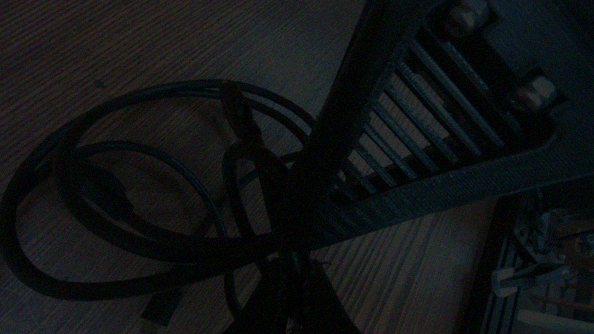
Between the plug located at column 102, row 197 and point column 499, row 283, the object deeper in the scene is point column 499, row 283.
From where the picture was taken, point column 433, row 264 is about two hundred ninety-nine millimetres away.
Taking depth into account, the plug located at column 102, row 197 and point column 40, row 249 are fifty-one millimetres apart.
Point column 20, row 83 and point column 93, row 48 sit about forty-one millimetres from each other.
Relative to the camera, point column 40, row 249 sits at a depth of one hundred forty-nine millimetres.
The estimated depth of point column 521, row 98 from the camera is fifty-eight millimetres.
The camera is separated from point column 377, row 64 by sixty-one millimetres.
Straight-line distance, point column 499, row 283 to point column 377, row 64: three hundred sixty millimetres.
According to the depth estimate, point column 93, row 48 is one hundred seventy-five millimetres from the camera.
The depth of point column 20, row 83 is one hundred fifty-six millimetres.
